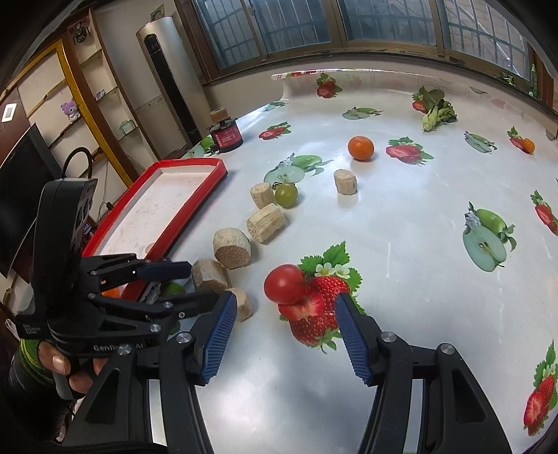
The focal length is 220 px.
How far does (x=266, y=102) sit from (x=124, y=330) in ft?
6.047

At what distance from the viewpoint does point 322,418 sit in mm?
108

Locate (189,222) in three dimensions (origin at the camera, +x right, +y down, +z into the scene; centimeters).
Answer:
(-13.4, -2.5, 28.2)

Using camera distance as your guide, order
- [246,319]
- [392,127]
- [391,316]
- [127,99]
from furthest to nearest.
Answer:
[127,99] > [392,127] > [246,319] > [391,316]

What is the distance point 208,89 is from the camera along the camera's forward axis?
1.668 meters

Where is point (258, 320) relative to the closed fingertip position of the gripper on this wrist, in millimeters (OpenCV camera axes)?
(-23, 30, 41)

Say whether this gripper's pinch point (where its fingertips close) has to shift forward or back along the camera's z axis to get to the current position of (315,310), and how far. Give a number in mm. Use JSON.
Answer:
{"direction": "forward", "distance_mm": 34}

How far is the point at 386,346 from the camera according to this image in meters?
0.068

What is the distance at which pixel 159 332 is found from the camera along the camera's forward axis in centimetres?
10.4

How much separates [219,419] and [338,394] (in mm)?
94

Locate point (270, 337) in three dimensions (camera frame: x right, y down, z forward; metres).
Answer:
(-0.011, 0.076, 0.158)

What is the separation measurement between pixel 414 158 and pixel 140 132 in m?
2.151

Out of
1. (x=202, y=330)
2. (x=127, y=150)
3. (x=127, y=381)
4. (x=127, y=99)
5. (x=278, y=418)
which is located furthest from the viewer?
(x=127, y=150)

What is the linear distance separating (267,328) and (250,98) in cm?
191.0

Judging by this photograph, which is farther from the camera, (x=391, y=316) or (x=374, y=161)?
(x=374, y=161)

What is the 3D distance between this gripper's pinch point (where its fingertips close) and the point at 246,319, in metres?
0.062

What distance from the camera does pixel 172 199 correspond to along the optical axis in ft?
1.061

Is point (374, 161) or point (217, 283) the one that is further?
point (374, 161)

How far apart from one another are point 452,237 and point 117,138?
2324 millimetres

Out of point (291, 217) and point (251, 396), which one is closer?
point (251, 396)

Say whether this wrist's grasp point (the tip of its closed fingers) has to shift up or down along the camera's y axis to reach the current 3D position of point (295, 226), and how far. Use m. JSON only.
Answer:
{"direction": "up", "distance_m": 0.051}

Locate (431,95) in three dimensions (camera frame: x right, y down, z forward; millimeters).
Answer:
(343, -339, 326)

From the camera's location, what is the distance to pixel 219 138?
0.383 metres

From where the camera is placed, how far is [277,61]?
114.0 cm

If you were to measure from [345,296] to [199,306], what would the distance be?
0.113 meters

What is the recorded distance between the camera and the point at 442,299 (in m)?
0.135

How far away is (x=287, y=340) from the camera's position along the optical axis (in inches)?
6.01
